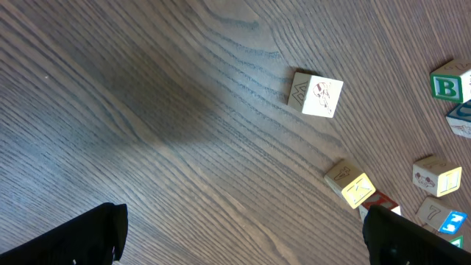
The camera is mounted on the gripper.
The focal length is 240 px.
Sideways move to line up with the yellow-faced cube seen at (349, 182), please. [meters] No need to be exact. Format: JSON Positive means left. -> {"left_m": -0.11}
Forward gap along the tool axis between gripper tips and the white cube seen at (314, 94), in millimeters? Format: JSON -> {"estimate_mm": 111}
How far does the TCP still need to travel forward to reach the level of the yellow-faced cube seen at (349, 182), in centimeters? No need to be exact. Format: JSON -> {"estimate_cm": 11}
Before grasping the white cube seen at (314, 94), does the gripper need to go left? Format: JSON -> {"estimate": false}
